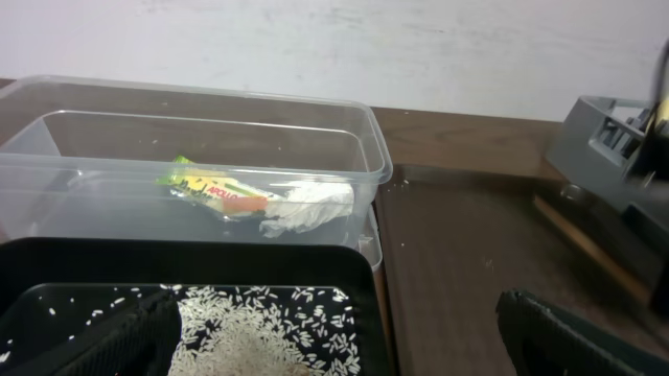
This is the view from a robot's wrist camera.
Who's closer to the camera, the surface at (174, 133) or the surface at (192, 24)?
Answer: The surface at (174, 133).
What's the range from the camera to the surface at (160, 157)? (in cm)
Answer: 36.4 cm.
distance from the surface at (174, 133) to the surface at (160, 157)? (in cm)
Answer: 3.4 cm.
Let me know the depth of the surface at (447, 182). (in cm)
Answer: 43.6 cm.
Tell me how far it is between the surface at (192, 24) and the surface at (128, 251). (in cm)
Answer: 39.7 cm.
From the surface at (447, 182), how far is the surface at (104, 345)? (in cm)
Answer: 41.5 cm.
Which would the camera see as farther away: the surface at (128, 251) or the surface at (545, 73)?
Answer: The surface at (545, 73).
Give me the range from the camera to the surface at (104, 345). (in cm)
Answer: 7.0 cm.
